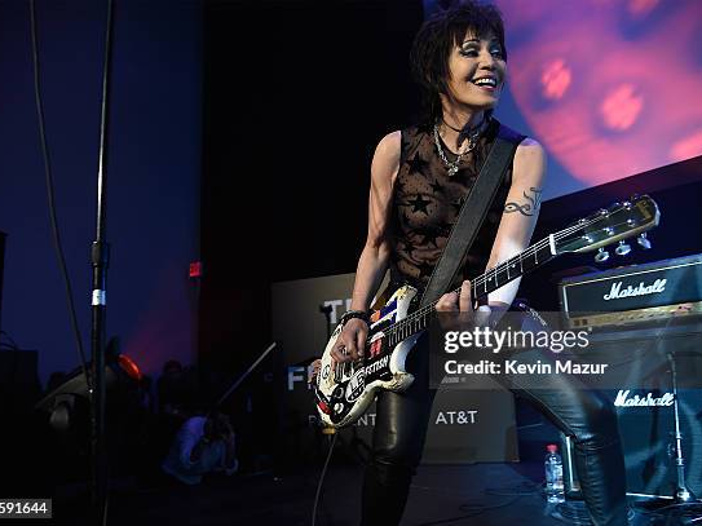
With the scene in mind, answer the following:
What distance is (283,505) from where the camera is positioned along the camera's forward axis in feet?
11.6

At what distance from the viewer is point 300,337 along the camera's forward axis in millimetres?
5514

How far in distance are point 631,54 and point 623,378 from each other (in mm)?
2059

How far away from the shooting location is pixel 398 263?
218cm

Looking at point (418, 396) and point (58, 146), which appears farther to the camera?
point (58, 146)

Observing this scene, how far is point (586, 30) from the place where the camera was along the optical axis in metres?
4.07

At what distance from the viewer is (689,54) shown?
3597mm

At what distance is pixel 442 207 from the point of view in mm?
2084

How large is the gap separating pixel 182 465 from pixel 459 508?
2246 millimetres

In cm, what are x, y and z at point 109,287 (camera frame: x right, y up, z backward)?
(-246, -25, -616)

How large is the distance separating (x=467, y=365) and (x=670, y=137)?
2.07m

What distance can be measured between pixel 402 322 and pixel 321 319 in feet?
11.6

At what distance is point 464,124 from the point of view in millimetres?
2148

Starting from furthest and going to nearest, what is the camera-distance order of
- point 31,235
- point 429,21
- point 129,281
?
point 129,281
point 31,235
point 429,21

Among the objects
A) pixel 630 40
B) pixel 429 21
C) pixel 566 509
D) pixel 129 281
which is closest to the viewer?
pixel 429 21

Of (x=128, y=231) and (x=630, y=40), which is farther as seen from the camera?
(x=128, y=231)

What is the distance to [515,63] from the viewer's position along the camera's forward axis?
457cm

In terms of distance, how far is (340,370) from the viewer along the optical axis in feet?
7.13

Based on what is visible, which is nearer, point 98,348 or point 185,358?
point 98,348

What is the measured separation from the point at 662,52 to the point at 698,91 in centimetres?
35

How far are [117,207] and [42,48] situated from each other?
65.2 inches

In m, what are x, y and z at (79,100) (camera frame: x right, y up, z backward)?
(-2.67, 1.60, -5.95)

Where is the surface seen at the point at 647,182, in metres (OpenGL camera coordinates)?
(2.03, 0.55, -4.09)
